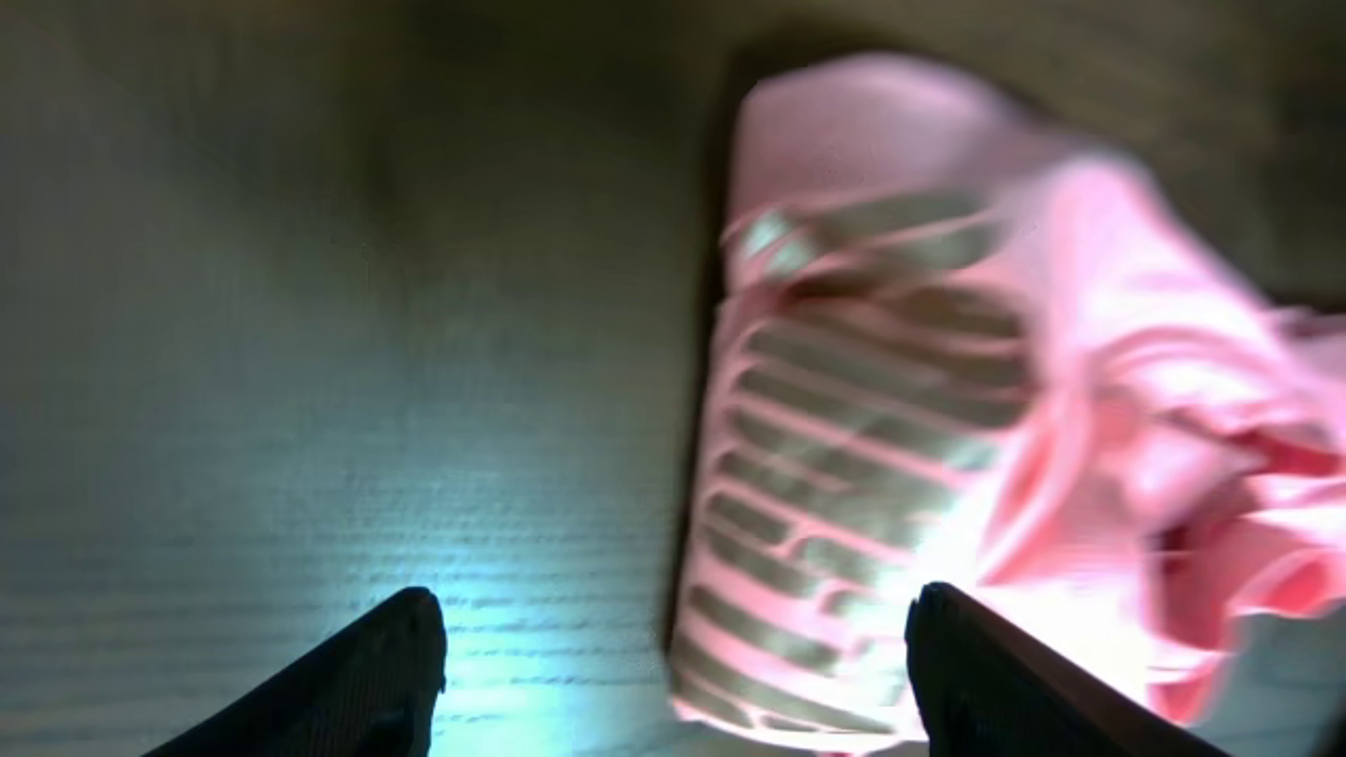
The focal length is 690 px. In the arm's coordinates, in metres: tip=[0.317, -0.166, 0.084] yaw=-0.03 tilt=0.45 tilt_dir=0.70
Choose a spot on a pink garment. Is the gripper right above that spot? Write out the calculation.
Pink garment: at (1025, 417)
Spot straight below the gripper: (554, 447)
Gap right in the picture ~ 0.101 m
Gap up in the picture ~ 0.014 m
Picture right, in the arm's axes = (cos(yaw), sin(yaw)) = (cos(-0.03), sin(-0.03)) = (1.000, -0.030)
Picture up, in the arm's axes = (-sin(yaw), cos(yaw)) = (0.030, 1.000)
Move = gap right * picture right + gap up * picture up = 0.101 * (1.000, -0.030) + 0.014 * (0.030, 1.000) = (0.101, 0.011) m
Target = tip + move = (0.317, -0.166) + (0.101, 0.011) = (0.418, -0.155) m
Length of the move = sqrt(0.101**2 + 0.011**2) = 0.102 m
Lined up (within 0.02 m)? 0.102 >= 0.02, so no
